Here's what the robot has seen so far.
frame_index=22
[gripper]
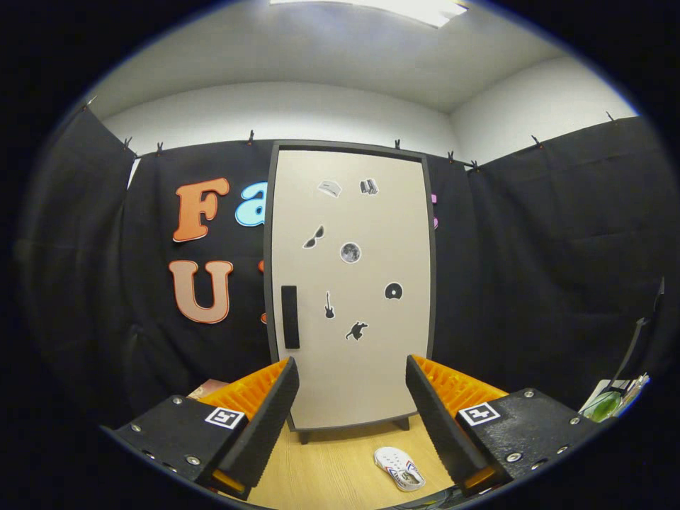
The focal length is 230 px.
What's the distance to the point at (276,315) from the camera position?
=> Around 17.4 inches
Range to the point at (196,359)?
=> Around 34.7 inches
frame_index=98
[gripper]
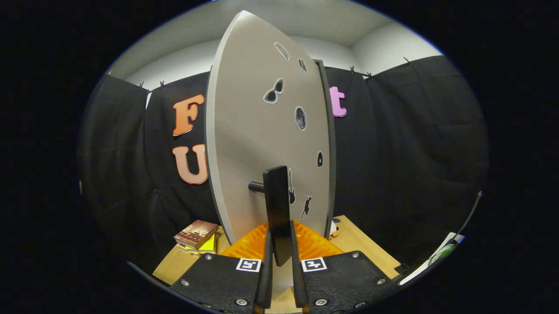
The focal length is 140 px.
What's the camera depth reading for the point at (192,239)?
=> Around 21.0 inches
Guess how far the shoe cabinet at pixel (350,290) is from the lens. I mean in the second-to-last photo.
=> Around 18.5 inches
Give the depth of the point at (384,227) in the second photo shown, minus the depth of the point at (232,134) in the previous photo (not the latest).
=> -20.7 inches
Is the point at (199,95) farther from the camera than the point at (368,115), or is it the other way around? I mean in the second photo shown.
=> The point at (368,115)
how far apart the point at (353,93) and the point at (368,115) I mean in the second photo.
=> Around 10.2 inches
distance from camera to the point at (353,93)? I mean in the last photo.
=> Around 39.3 inches
